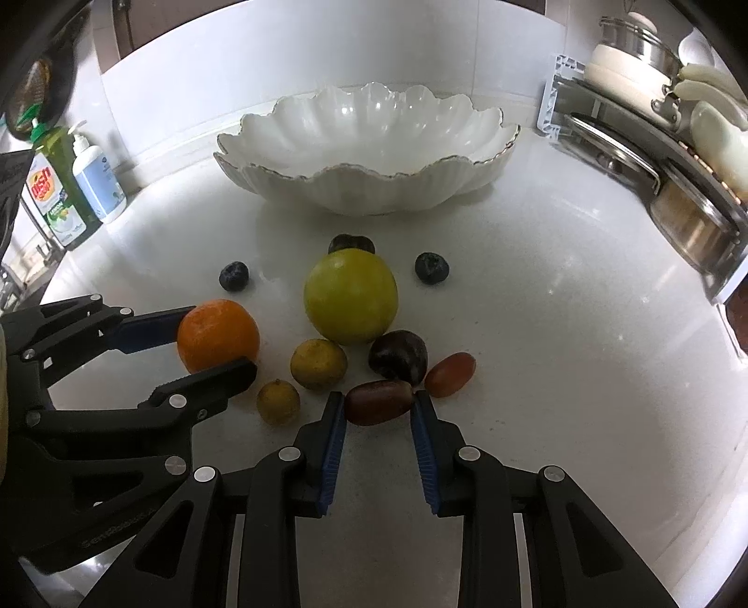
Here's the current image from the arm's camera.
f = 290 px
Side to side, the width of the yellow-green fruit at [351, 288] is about 4.5 centimeters.
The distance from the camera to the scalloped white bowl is 28.7 centimeters.
